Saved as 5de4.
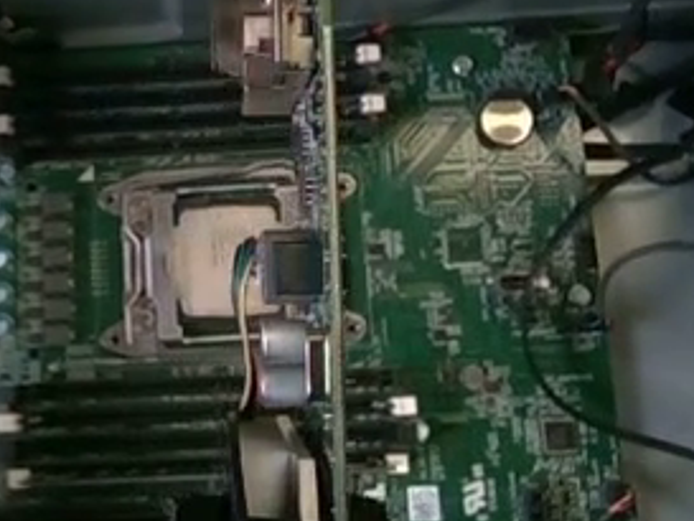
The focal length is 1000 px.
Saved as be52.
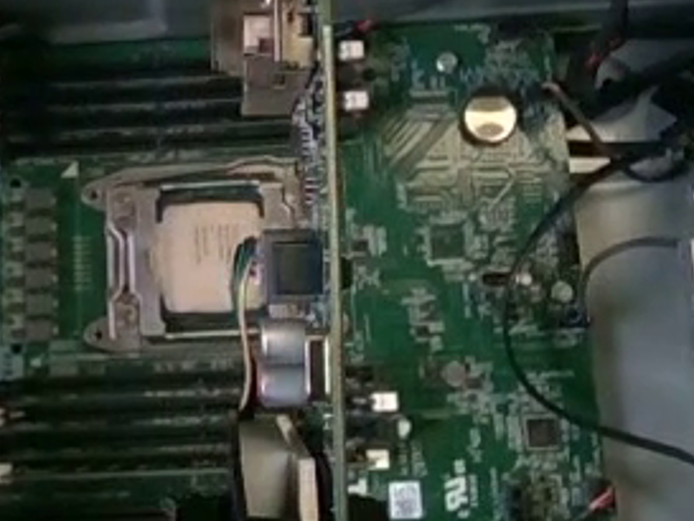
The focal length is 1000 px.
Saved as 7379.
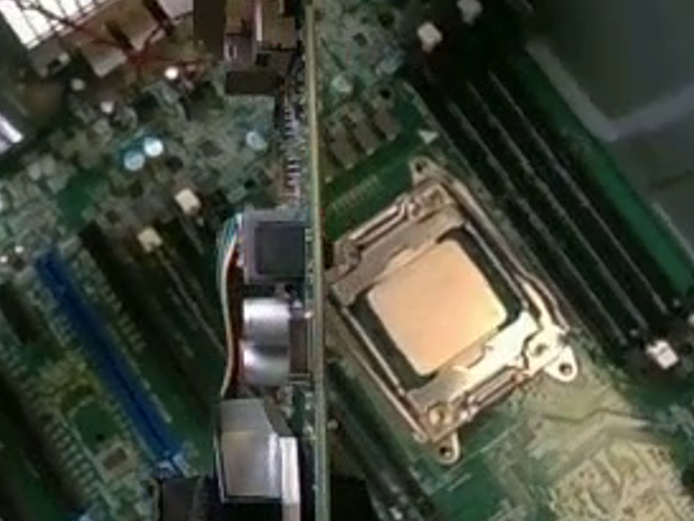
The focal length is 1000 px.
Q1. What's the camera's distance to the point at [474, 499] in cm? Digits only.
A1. 40.2

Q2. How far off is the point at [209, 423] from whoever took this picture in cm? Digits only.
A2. 39.0

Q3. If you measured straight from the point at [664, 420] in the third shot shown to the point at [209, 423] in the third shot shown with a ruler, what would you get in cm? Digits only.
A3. 17.3

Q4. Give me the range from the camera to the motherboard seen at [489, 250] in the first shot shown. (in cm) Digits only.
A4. 40.9

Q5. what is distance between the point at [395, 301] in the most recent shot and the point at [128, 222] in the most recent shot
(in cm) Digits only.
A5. 10.8

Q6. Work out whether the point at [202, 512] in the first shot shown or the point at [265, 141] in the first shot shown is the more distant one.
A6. point at [265, 141] in the first shot shown

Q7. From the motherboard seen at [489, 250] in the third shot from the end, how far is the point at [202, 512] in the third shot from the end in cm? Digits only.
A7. 28.6

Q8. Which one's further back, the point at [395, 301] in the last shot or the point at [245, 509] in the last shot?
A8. point at [395, 301] in the last shot

